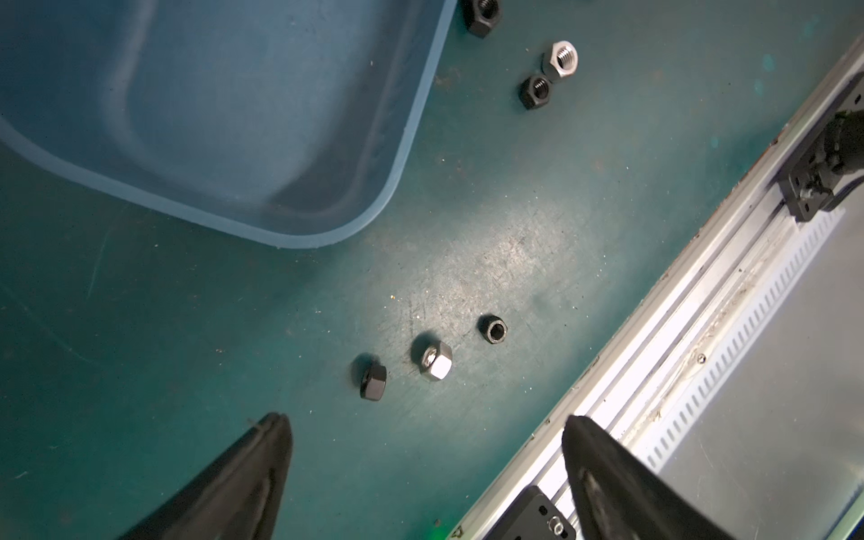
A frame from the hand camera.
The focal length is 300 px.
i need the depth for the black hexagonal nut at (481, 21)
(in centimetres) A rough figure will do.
21cm
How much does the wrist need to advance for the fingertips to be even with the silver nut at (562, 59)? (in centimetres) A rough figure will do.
22cm
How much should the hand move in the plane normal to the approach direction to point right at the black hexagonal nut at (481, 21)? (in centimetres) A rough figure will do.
right: 4cm / up: 13cm
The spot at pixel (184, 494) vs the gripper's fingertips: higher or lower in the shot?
lower
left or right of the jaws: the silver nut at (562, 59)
right
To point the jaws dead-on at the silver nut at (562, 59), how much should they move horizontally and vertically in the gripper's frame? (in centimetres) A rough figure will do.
right: 11cm / up: 11cm
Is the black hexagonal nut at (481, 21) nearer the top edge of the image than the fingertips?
yes
